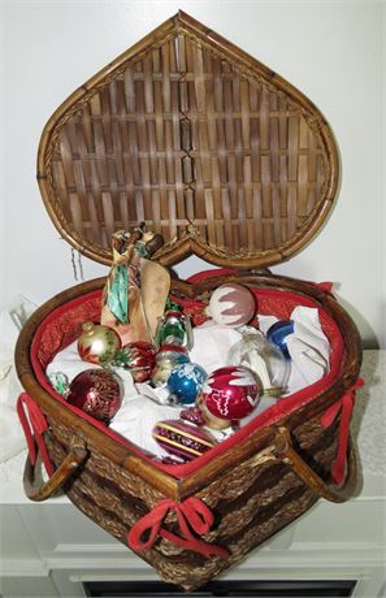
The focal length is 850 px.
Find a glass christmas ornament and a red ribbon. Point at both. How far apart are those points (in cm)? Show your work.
Glass christmas ornament: at (261, 362), depth ~ 88.8 cm
Red ribbon: at (343, 429), depth ~ 85.4 cm
Offset across the image ~ 10.3 cm
Depth offset = 88.8 - 85.4 = 3.4 cm
Distance = sqrt(offset across the image**2 + depth offset**2) = sqrt(10.3**2 + 3.4**2) = 10.8 cm
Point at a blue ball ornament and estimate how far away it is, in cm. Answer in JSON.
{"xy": [186, 382], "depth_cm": 87.7}
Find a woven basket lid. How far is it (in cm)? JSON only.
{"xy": [189, 155], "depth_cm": 100.0}
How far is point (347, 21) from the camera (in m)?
0.953
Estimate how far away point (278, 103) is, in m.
0.972
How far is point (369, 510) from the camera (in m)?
0.931
